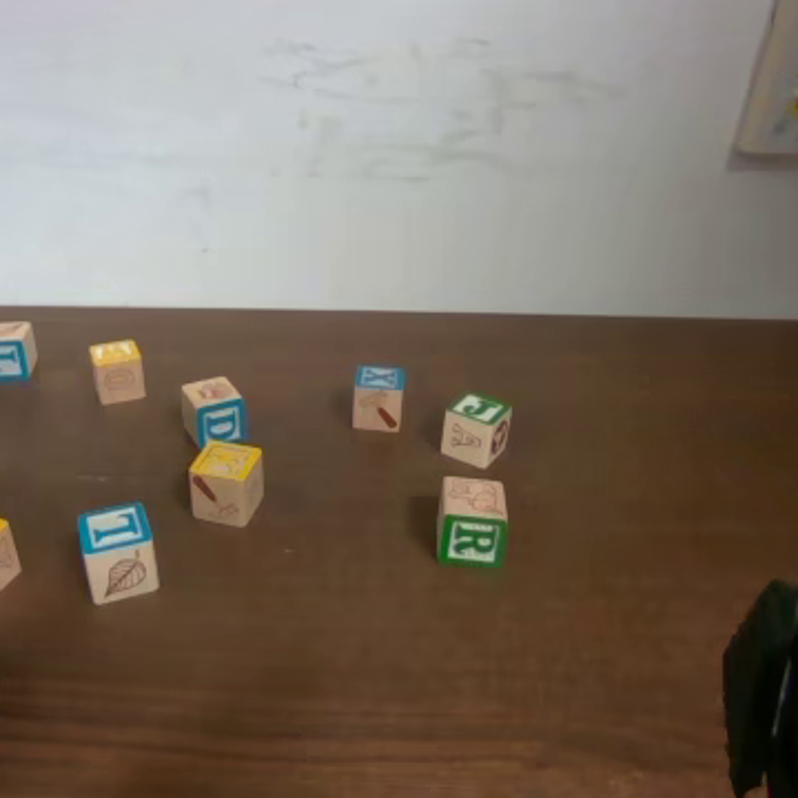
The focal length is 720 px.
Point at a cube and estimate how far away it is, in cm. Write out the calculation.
Pixel: (114, 530)
Opposite edges: (109, 507), (127, 596)
Size in the image = √((127 − 109)² + (596 − 507)²) = 91 px
Physical size ≈ 4.1 cm
Distance from the camera = focal length × physical size / size in the image = 720 × 4.1 / 91 = 32.4 cm
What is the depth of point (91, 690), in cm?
28.8
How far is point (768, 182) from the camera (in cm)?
57.8
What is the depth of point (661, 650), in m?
0.310
